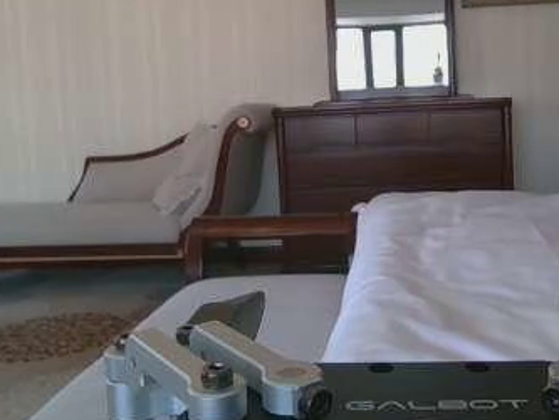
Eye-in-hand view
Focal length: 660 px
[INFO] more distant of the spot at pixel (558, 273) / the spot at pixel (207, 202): the spot at pixel (207, 202)
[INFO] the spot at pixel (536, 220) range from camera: 4.1 ft
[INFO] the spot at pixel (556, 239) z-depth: 3.5 ft
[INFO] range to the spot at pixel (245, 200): 11.4 ft
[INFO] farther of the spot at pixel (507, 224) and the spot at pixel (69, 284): the spot at pixel (69, 284)
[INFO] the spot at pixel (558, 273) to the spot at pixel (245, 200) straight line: 8.7 ft
